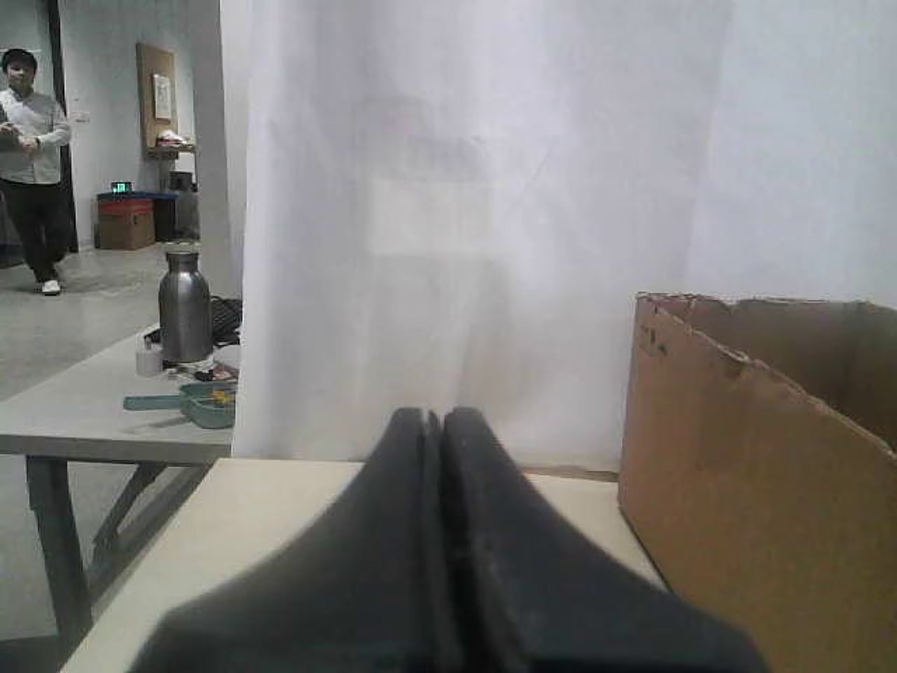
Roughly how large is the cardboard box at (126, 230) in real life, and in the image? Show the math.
Physical span ≈ 37.7 cm
Edge pixels: (126, 199), (126, 248)
Span in pixels = 248 − 199 = 49 px
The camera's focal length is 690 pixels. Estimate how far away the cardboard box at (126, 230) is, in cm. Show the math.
Depth = focal length × physical span / span in pixels = 690 × 37.7 / 49 = 530.9 cm
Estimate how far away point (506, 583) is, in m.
0.066
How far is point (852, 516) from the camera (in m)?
0.320
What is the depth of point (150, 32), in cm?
513.7
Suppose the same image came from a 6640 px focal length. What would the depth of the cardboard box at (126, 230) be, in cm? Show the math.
Depth = focal length × physical span / span in pixels = 6640 × 37.7 / 49 = 5108.7 cm
